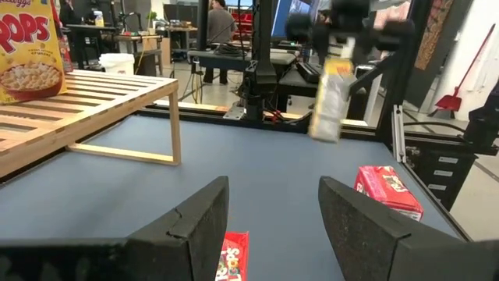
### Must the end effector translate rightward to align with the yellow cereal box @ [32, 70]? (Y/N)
N

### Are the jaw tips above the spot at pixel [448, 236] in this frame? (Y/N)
Y

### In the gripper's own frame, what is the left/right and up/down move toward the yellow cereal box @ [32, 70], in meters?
0.256m left, 0.036m up

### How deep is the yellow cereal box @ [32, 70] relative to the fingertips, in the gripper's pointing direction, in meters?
~0.192m

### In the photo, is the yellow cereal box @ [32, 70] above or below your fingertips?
above

